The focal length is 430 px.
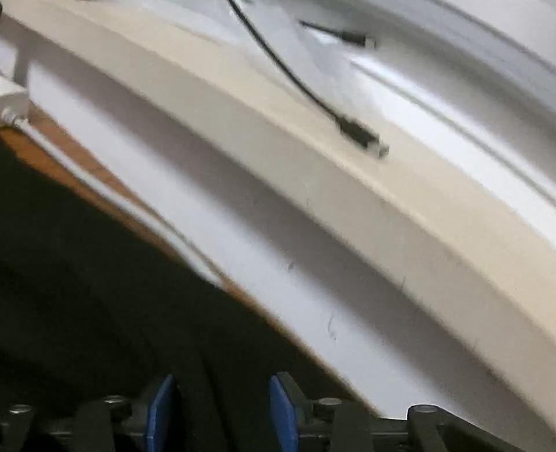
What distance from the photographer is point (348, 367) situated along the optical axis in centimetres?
22.4

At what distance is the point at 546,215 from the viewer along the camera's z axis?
0.232 m

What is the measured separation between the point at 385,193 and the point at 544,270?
98 mm

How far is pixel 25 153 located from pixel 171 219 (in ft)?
0.424

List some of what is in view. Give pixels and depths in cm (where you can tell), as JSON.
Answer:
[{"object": "long beige shelf", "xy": [271, 123], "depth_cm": 17.7}, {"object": "black cable", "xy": [283, 65]}]

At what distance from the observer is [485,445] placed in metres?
0.071

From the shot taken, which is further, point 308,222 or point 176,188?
point 176,188

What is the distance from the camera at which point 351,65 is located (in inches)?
10.97

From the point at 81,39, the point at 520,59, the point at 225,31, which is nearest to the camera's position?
the point at 520,59

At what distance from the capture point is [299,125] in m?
0.183

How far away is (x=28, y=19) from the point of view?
0.893ft

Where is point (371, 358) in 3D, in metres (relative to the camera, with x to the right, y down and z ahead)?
(0.050, 0.068, 0.217)

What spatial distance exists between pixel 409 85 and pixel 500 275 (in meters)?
0.163

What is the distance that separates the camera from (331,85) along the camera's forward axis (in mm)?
242

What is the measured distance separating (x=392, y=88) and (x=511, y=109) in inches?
3.16

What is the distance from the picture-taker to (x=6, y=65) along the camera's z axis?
0.364 m

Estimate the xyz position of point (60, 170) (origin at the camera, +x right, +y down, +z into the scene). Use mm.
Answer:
(-154, -44, 282)

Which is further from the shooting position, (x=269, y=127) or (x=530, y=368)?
(x=269, y=127)
